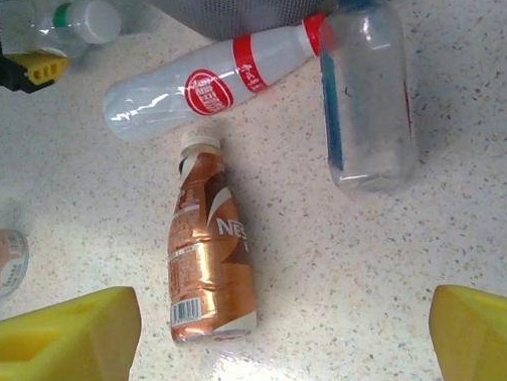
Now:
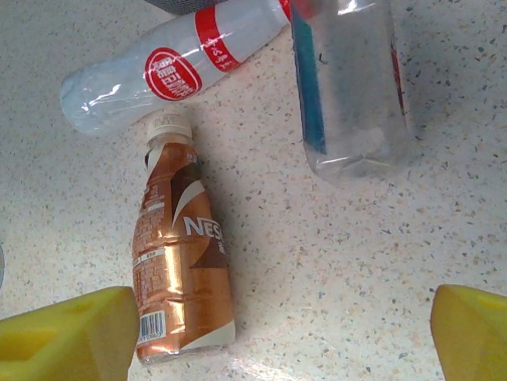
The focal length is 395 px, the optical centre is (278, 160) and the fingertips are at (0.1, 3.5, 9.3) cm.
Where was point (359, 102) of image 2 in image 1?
[374, 128]
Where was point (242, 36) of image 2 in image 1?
[273, 64]
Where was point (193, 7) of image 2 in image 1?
[229, 34]
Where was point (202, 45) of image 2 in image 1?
[238, 69]
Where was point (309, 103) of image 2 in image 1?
[333, 127]
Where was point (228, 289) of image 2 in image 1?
[251, 284]
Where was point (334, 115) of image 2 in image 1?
[352, 138]
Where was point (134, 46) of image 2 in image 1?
[174, 65]
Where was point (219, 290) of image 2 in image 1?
[245, 283]
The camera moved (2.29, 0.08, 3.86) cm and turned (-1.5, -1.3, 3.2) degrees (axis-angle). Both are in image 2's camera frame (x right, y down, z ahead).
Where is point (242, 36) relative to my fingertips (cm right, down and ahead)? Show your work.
Match in image 1: (273, 64)
Lens distortion: small
With the camera's turn undone = (273, 64) rotated by (1.5, 1.3, -3.2) degrees = (276, 53)
Disparity in x = 276 − 242 = 34 px
Pixels from centre = 276 − 278 = -2 px
Depth = (focal length × move right − pixels from centre × move ahead) / disparity = (395 × 2.29 − (-2) × 3.86) / 34 = (904.55 − (-7.72)) / 34 = 912.27 / 34 = 26.8 cm
Right of the camera = (x − centre x) × depth / focal length = (242 − 278) × 26.8 / 395 = -2.4 cm
Down from the camera = (y − centre y) × depth / focal length = (36 − 160) × 26.8 / 395 = -8.4 cm
Offset = (right, down, depth) − fingertips = (-2.4, -8.4, 26.8) − (0.1, 3.5, 9.3) = (-2.5, -11.9, 17.5) cm
Would closing now pinch that exact spot? no
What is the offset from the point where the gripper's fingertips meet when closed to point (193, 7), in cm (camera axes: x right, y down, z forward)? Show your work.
Match in image 1: (229, 34)
Lens distortion: small
With the camera's turn undone = (229, 34) rotated by (1.5, 1.3, -3.2) degrees = (230, 26)
Disparity in x = 230 − 193 = 37 px
Pixels from centre = 230 − 278 = -48 px
Depth = (focal length × move right − pixels from centre × move ahead) / disparity = (395 × 2.29 − (-48) × 3.86) / 37 = (904.55 − (-185.28)) / 37 = 1089.83 / 37 = 29.5 cm
Right of the camera = (x − centre x) × depth / focal length = (193 − 278) × 29.5 / 395 = -6.3 cm
Down from the camera = (y − centre y) × depth / focal length = (7 − 160) × 29.5 / 395 = -11.4 cm
Offset = (right, down, depth) − fingertips = (-6.3, -11.4, 29.5) − (0.1, 3.5, 9.3) = (-6.4, -14.9, 20.2) cm
Would closing now pinch that exact spot? no
